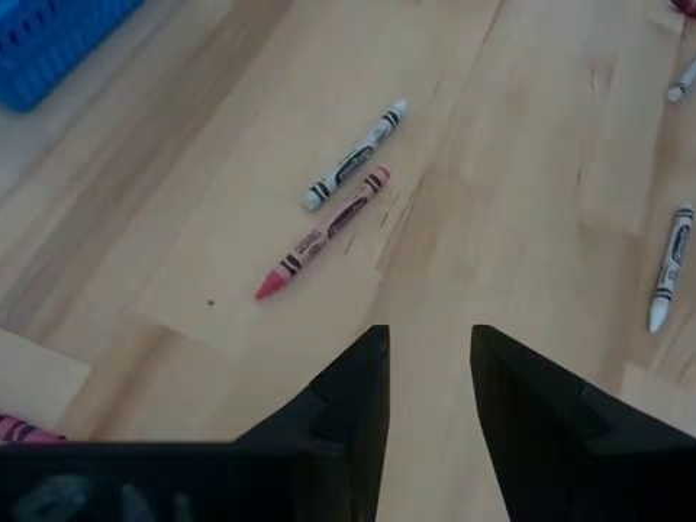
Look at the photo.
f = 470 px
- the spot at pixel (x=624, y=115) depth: 29.5 cm
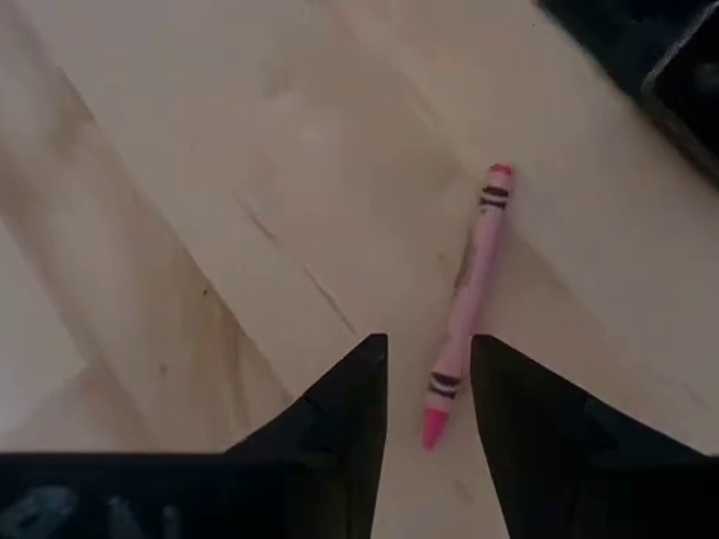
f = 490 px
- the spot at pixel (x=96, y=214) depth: 18.5 cm
